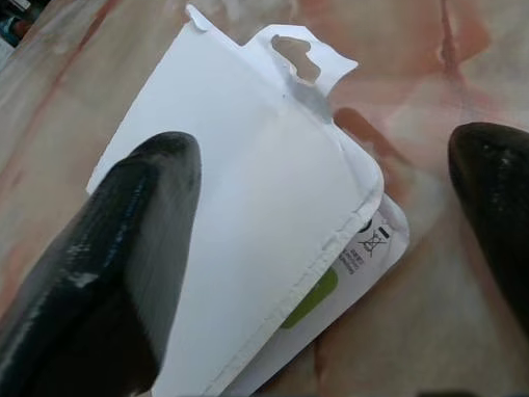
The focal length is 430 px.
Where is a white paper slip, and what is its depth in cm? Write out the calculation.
Pixel: (379, 244)
Endpoints: (264, 382), (403, 214)
Size in pixels = √((403 − 264)² + (382 − 214)²) = 218 px
Actual size ≈ 5.0 cm
Distance from the camera = focal length × actual size / size in pixels = 430 × 5.0 / 218 = 9.9 cm
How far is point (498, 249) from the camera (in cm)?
8.2
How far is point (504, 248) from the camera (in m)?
0.080
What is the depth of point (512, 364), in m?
0.074
